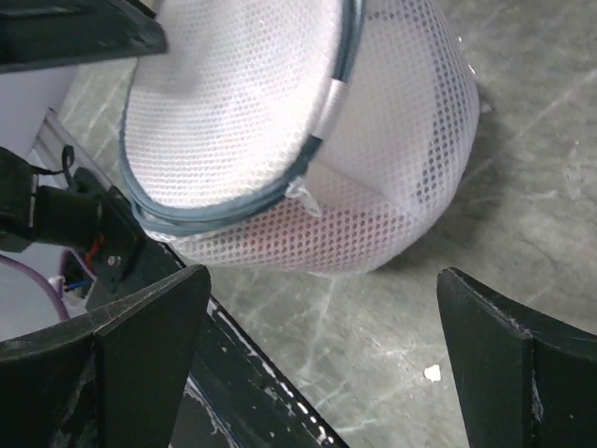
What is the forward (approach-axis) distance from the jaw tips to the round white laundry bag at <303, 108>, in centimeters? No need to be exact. approximately 5 cm
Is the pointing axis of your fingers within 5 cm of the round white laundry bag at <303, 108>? yes
